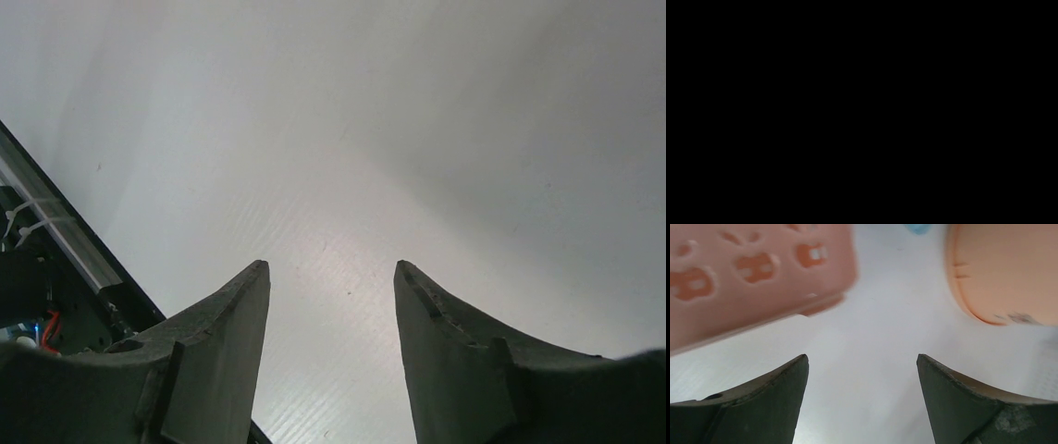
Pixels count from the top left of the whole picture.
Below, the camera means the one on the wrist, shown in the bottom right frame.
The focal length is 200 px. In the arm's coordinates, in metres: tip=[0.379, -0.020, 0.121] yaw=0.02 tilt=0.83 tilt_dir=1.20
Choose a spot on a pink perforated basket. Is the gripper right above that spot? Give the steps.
Pink perforated basket: at (739, 279)
Where the gripper would land: (830, 337)
Offset right in the image ~ -0.096 m
Offset up in the image ~ 0.069 m
Image right, in the arm's axes = (cos(yaw), sin(yaw)) = (cos(0.02), sin(0.02)) = (1.000, 0.020)
Image up, in the arm's axes = (-sin(yaw), cos(yaw)) = (-0.020, 1.000)
Move = offset right * image right + offset up * image up = -0.096 * (1.000, 0.020) + 0.069 * (-0.020, 1.000) = (-0.097, 0.067) m
Goal = tip + move = (0.379, -0.020) + (-0.097, 0.067) = (0.282, 0.047) m
Length of the move = sqrt((-0.097)**2 + 0.067**2) = 0.118 m
Lined up (within 0.02 m)? 0.118 >= 0.02, so no
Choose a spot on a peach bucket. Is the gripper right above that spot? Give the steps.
Peach bucket: at (1008, 270)
Where the gripper would land: (830, 337)
Offset right in the image ~ 0.187 m
Offset up in the image ~ 0.081 m
Image right, in the arm's axes = (cos(yaw), sin(yaw)) = (cos(0.02), sin(0.02)) = (1.000, 0.020)
Image up, in the arm's axes = (-sin(yaw), cos(yaw)) = (-0.020, 1.000)
Move = offset right * image right + offset up * image up = 0.187 * (1.000, 0.020) + 0.081 * (-0.020, 1.000) = (0.185, 0.085) m
Goal = tip + move = (0.379, -0.020) + (0.185, 0.085) = (0.564, 0.065) m
Length of the move = sqrt(0.185**2 + 0.085**2) = 0.204 m
Lined up (within 0.02 m)? 0.204 >= 0.02, so no
